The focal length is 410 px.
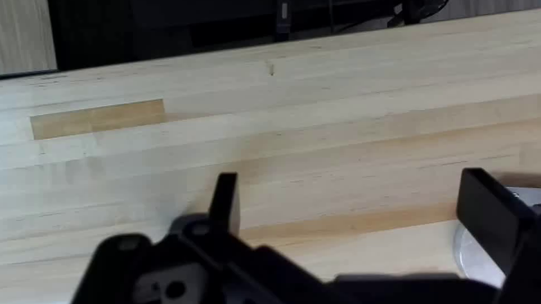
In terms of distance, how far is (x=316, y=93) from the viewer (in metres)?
0.59

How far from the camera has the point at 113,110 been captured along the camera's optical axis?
0.58 metres

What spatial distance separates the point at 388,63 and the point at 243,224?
0.31 meters

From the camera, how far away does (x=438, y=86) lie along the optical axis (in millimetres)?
595

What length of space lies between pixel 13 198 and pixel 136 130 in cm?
20.0

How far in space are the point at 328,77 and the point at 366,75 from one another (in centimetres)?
5.4

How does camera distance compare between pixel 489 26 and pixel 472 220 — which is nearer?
pixel 472 220

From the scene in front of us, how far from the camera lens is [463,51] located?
1.942 ft

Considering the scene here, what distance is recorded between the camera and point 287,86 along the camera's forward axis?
58.4cm

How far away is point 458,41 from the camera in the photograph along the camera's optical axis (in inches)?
23.24

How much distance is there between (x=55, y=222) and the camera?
59.0cm

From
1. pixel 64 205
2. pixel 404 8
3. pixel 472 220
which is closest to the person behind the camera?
pixel 472 220

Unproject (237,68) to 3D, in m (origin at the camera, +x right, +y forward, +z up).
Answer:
(-0.046, 0.579, 0.118)

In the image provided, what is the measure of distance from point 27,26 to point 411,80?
559mm

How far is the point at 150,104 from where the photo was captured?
57.9 cm

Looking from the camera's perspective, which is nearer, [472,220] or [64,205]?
[472,220]

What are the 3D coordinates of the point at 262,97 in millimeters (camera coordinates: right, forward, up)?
(-12, 584, 78)

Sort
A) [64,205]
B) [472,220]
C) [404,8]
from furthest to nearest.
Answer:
[404,8]
[64,205]
[472,220]

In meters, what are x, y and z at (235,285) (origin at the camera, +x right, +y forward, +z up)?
(-0.008, 0.094, -0.030)

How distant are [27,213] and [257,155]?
33.6 cm

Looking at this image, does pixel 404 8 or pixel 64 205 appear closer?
pixel 64 205

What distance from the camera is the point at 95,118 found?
1.889 ft

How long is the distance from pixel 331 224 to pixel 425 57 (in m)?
0.28
